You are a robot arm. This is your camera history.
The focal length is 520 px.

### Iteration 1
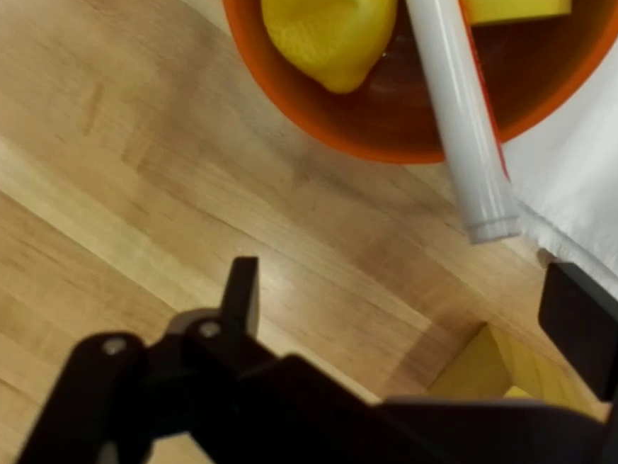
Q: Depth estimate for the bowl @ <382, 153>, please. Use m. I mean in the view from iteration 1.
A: Roughly 0.173 m.

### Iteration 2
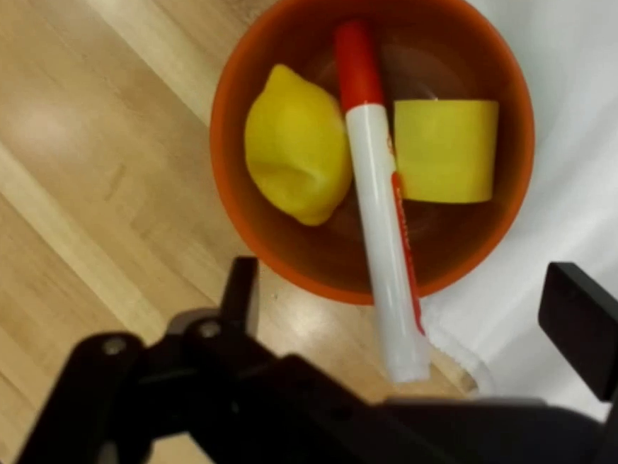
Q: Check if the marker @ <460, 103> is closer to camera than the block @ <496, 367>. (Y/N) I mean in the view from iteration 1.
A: Y.

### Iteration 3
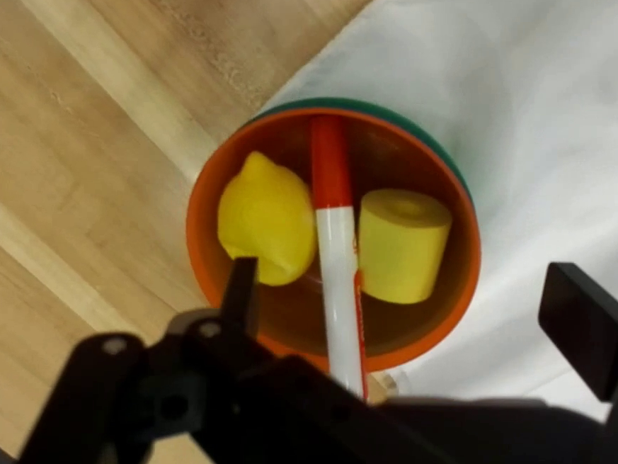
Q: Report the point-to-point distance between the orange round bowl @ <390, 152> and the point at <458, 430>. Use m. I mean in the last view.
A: 0.157 m or so.

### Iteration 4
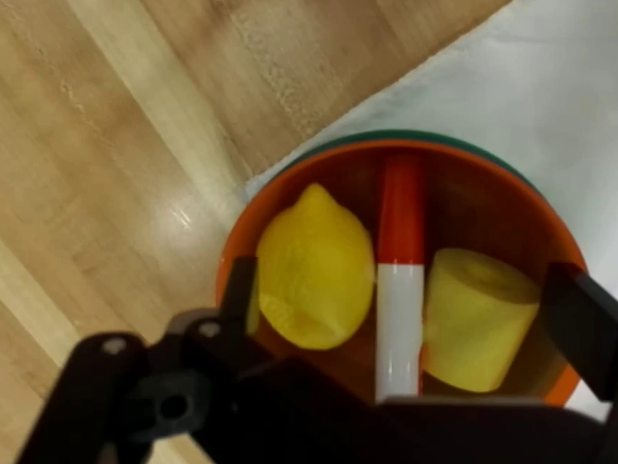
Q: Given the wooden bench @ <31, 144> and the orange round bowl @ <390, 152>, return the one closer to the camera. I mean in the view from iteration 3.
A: The orange round bowl is the nearer one.
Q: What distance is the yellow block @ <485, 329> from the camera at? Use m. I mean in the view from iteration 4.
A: Roughly 0.170 m.

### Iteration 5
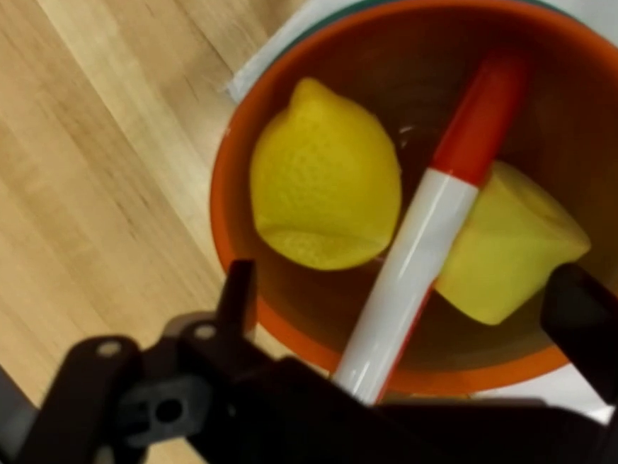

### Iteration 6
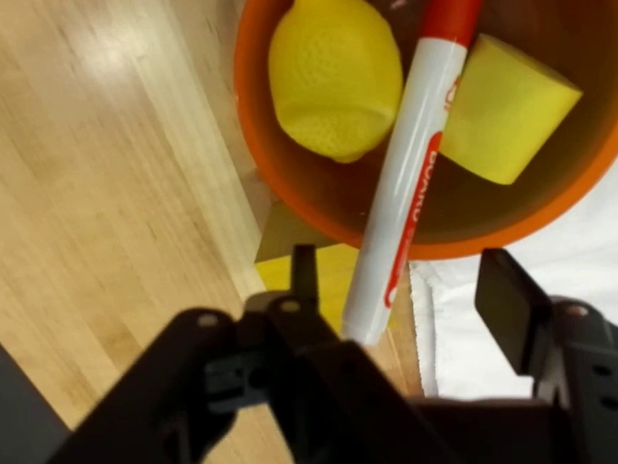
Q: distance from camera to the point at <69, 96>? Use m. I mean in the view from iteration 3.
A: It's about 0.261 m away.
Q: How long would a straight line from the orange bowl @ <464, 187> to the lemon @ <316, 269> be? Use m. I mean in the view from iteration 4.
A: Just about 0.061 m.
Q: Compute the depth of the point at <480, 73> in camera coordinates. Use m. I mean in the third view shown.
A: Looks like 0.223 m.
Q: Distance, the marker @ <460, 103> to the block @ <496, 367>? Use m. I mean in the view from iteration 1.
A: Straight line: 0.129 m.
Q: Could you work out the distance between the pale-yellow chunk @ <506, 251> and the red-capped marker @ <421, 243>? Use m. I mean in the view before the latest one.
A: My estimate is 0.026 m.
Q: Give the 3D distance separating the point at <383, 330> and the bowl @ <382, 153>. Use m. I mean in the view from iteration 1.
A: roughly 0.119 m
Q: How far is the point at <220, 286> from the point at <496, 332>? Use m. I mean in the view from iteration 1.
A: About 0.137 m apart.
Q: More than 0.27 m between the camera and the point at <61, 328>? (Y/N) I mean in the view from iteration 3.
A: Y.
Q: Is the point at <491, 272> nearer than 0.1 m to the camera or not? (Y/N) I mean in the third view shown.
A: N.
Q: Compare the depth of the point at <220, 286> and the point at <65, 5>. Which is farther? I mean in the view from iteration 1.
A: It's the point at <220, 286>.
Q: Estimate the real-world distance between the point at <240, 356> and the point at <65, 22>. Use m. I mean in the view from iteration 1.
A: roughly 0.197 m
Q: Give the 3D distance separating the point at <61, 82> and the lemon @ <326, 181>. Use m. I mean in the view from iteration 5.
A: Straight line: 0.140 m.
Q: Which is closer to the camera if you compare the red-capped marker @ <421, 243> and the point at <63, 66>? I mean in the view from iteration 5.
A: The red-capped marker @ <421, 243> is closest.
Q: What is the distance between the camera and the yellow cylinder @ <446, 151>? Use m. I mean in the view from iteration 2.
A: The yellow cylinder @ <446, 151> sits about 0.184 m away.
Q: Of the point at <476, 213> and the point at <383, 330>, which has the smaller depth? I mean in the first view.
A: The point at <476, 213> is closest.
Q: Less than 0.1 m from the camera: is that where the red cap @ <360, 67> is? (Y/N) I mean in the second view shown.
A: N.
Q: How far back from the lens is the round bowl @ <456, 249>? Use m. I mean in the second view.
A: I'd say 0.211 m.
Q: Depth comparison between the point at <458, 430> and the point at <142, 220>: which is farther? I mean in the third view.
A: The point at <142, 220> is deeper.
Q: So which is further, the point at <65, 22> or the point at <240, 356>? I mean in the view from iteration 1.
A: The point at <65, 22> is the more distant one.
